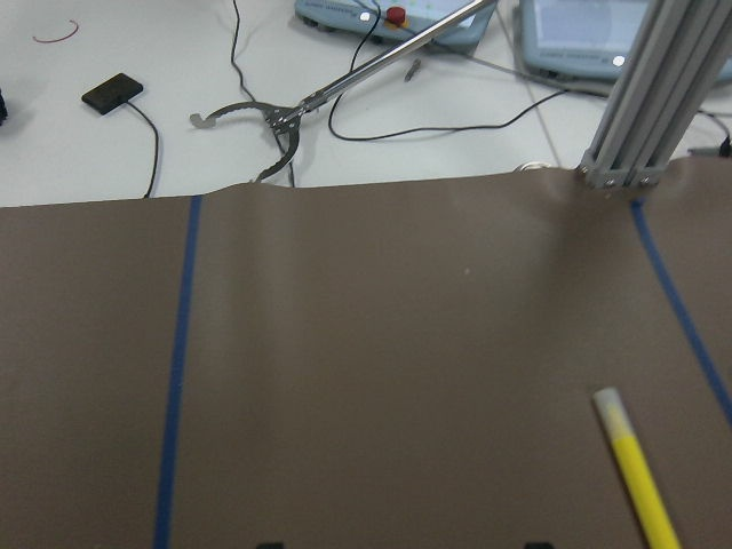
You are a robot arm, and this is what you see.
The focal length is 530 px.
sensor-to-spot at pixel (427, 375) distance: 0.40 meters
farther from lens, the spot at pixel (621, 134) or the spot at pixel (466, 98): the spot at pixel (466, 98)
Euclidean distance the spot at pixel (170, 154) to the spot at pixel (120, 337): 0.34 meters
